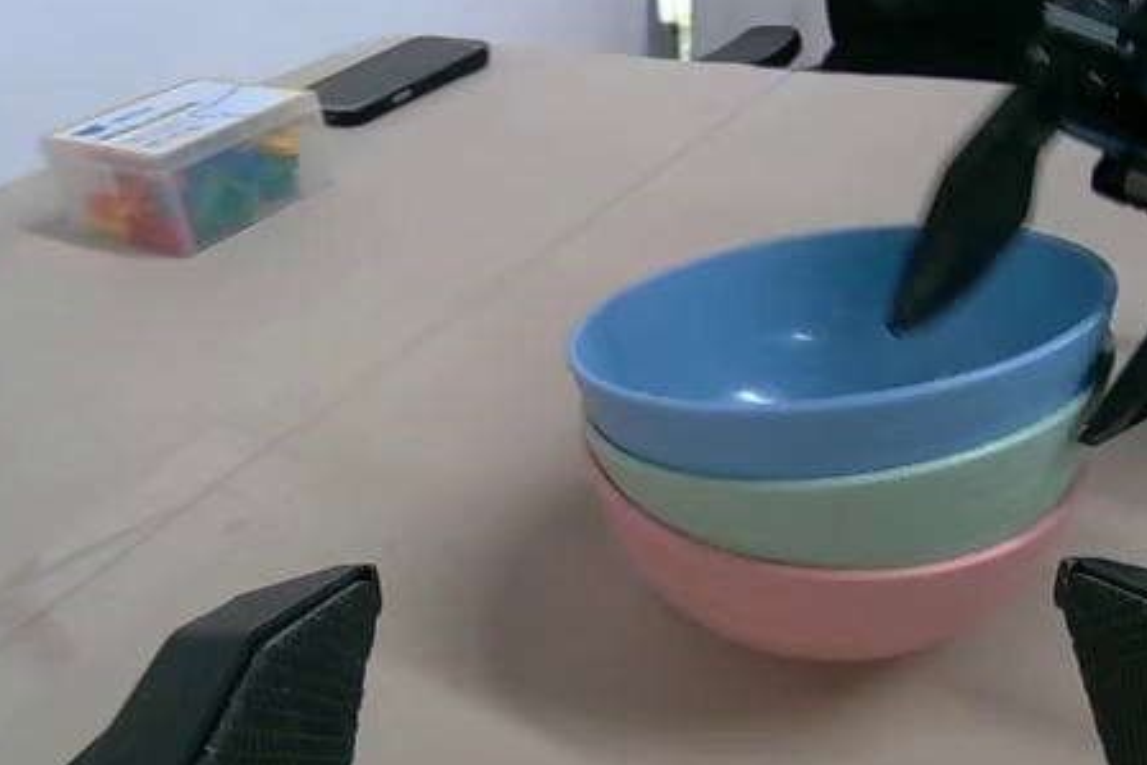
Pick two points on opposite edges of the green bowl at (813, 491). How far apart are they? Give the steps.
Actual span ~ 10.2 cm
Edge pixels: (638, 504), (1080, 472)
Span in pixels = sqrt((1080 - 638)**2 + (504 - 472)**2) = 443 px
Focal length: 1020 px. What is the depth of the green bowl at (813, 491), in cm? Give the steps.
Depth = focal length * actual span / span in pixels = 1020 * 10.2 / 443 = 23.5 cm
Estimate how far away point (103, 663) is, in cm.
29.6
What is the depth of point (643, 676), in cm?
26.9
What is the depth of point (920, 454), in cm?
20.7
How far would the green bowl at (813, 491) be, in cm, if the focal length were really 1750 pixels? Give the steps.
Depth = focal length * actual span / span in pixels = 1750 * 10.2 / 443 = 40.3 cm
